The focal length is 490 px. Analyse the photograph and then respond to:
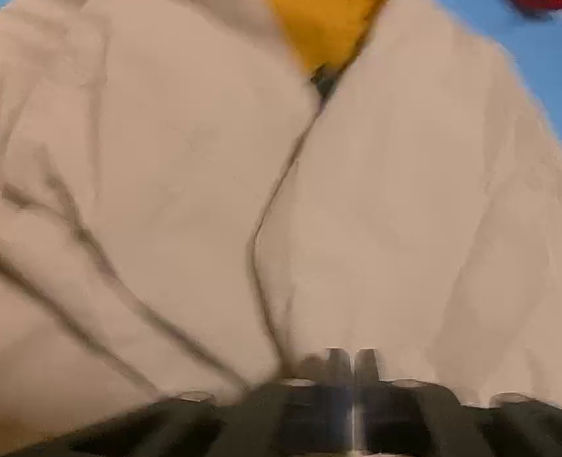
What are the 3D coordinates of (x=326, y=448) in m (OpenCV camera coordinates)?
(0.009, 0.047, 0.097)

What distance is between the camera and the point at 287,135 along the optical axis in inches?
8.16

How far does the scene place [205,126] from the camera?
18.2 cm

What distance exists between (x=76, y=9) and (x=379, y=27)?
159 mm

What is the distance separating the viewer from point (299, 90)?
217mm

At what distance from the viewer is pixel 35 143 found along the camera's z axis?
14.4 centimetres

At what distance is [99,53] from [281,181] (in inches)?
3.54

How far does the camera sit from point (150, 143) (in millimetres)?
167

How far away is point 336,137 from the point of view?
21.5 centimetres

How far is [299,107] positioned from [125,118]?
83 mm

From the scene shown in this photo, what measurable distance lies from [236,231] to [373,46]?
0.133 m

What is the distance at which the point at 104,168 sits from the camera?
0.155 metres

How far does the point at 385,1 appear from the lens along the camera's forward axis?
0.866 ft

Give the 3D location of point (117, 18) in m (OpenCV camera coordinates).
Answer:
(-0.067, -0.082, 0.171)

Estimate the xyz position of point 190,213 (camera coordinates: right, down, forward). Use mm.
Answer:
(-32, -6, 172)

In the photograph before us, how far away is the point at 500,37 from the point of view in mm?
488

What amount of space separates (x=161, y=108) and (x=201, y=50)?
0.115ft
